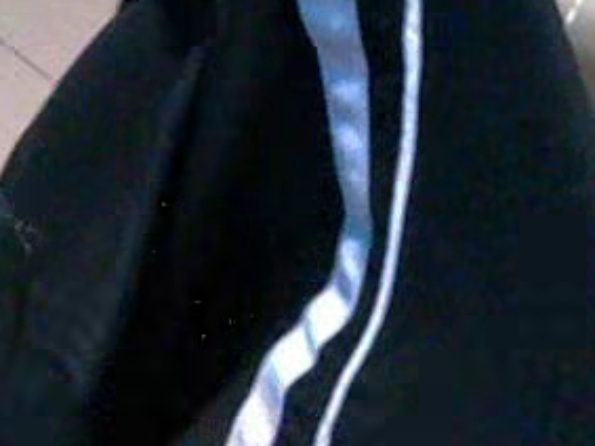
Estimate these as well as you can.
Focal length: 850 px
### In this picture, how far from the camera is the striped black garment at (421, 203)?
[A] 10 cm
[B] 22 cm
[C] 6 cm
[D] 15 cm
[A] 10 cm

### how far point (97, 415) from point (467, 432)
[A] 22 cm
[B] 6 cm
[C] 39 cm
[D] 12 cm
[B] 6 cm

### Point (221, 95): less than 30 cm from camera?
[A] Yes
[B] No
[A] Yes

### What's the range from the camera to point (427, 11)?
[A] 5 cm
[B] 10 cm
[C] 19 cm
[B] 10 cm

### Which of these two is further from the camera: point (97, 415), point (453, 165)?
[A] point (453, 165)
[B] point (97, 415)
[B] point (97, 415)

